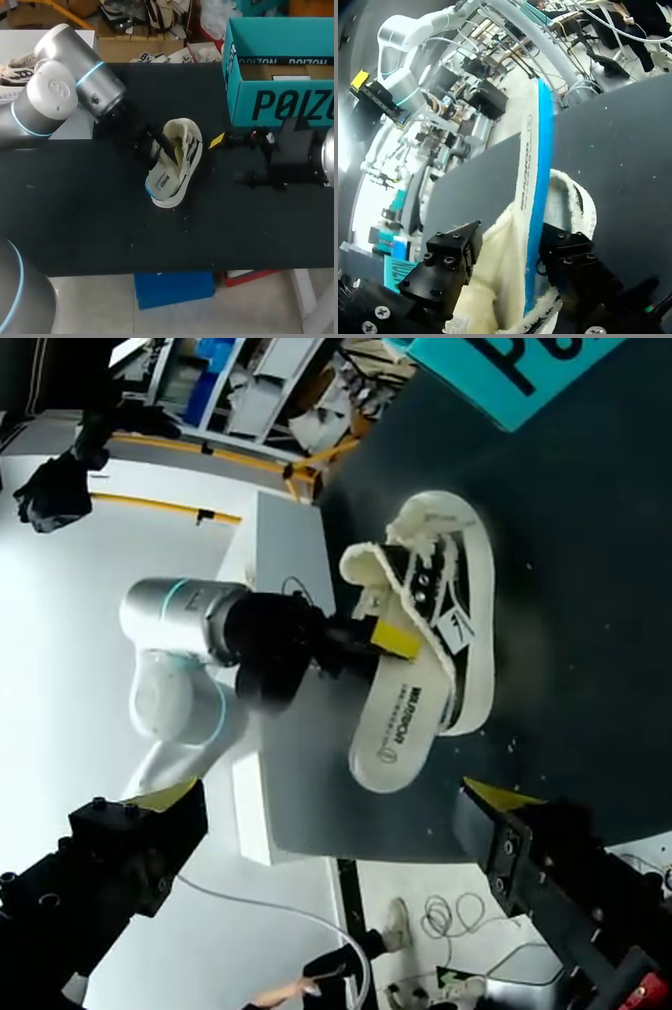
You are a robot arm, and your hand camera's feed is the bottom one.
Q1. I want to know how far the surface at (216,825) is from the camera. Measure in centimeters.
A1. Around 144.4 centimeters.

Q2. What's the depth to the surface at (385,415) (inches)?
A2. 18.4 inches, roughly.

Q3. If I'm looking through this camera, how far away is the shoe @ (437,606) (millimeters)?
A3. Somewhere near 274 millimeters.

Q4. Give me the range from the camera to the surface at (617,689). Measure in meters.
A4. Close to 0.192 meters.

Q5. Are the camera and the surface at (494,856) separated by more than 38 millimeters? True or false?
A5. true

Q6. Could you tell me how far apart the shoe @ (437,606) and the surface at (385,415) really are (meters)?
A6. Looks like 0.439 meters.

